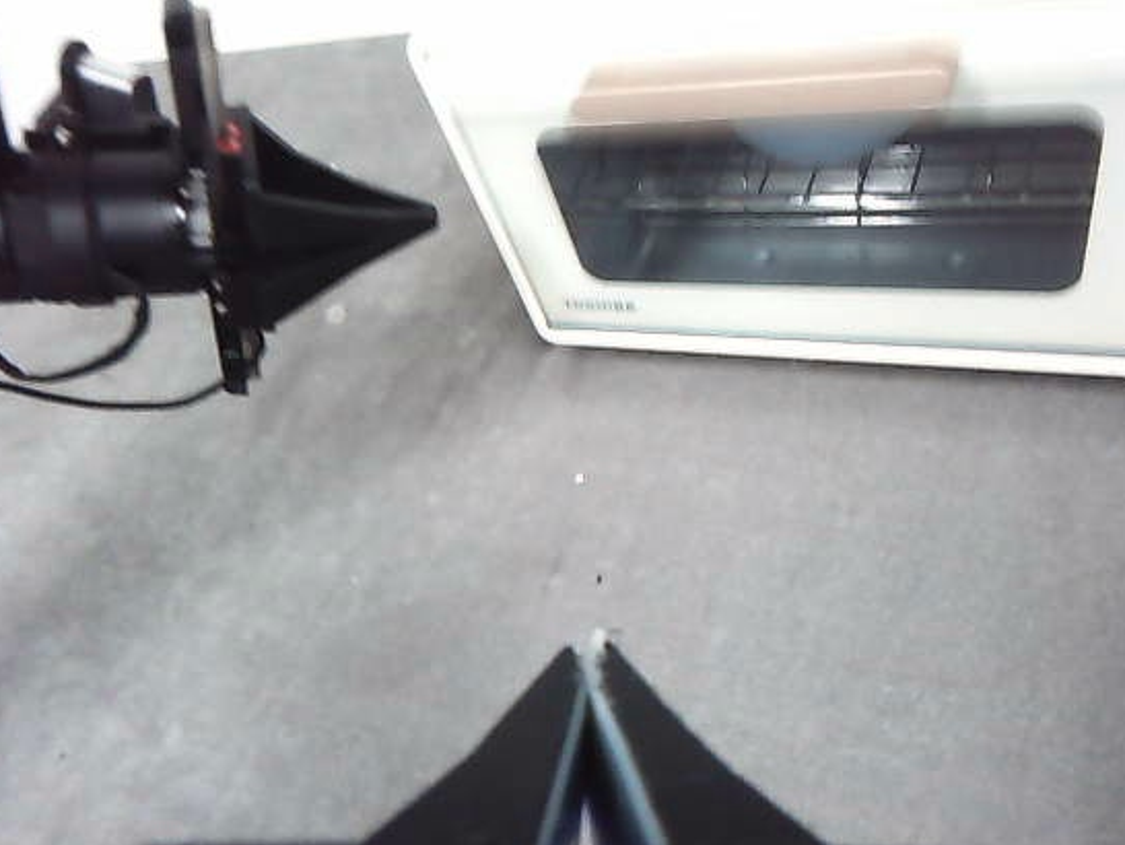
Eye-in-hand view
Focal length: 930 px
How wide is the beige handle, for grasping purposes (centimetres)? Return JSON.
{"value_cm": 2}
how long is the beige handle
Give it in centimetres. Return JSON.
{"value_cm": 13}
